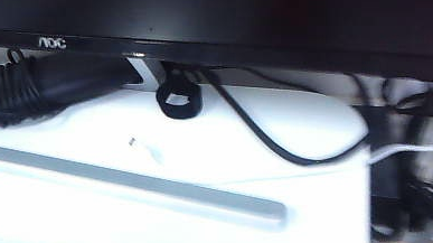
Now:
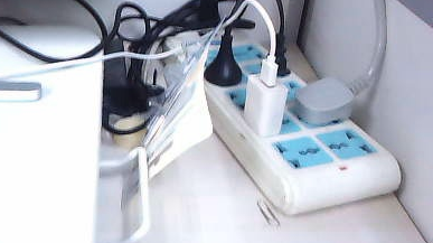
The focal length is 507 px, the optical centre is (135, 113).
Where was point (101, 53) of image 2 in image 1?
[366, 150]
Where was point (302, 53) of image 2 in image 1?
out of view
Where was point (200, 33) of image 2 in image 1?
out of view
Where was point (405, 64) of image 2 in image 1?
out of view
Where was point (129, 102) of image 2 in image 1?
[398, 215]
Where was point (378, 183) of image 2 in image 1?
out of view
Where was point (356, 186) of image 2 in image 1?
out of view
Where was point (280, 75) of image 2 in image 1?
out of view
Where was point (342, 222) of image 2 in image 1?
out of view
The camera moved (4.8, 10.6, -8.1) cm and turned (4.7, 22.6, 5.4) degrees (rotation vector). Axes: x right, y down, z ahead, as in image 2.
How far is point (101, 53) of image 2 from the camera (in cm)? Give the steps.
In image 1: (366, 150)
Lens distortion: small
Without the rotation = (366, 150) rotated by (-4.7, -22.6, -5.4) degrees = (157, 176)
Parallax in y = 176 - 53 = 123 px
Pixels from centre = 176 - 113 = 63 px
Depth = (focal length * move down - pixels from centre * move ahead) / parallax = (507 * 10.6 - 63 * (-8.1)) / 123 = (5374.2 - (-510.3)) / 123 = 5884.5 / 123 = 47.8 cm
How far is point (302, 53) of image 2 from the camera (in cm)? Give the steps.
In image 1: out of view, so can't triangulate
Depth: about 61.6 cm
